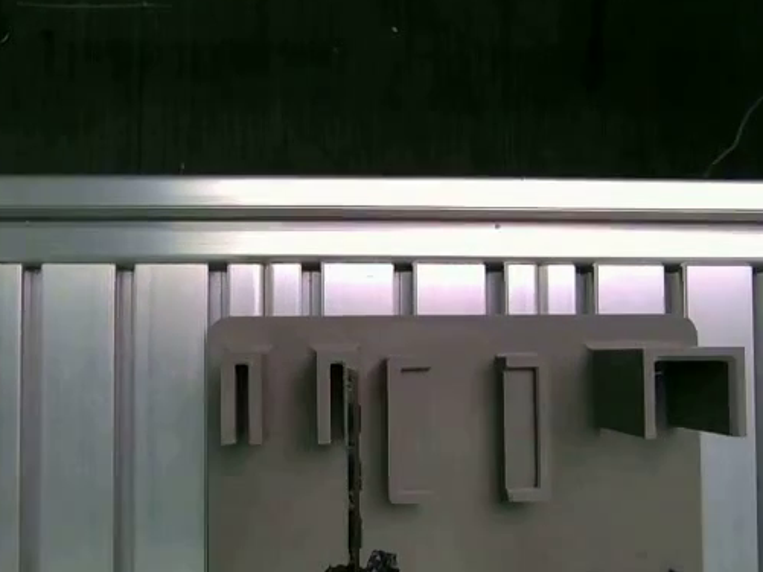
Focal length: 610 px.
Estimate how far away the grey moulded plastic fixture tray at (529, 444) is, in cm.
25.7
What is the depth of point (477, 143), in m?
1.090
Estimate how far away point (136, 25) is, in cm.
107.4
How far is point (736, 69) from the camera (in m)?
1.120
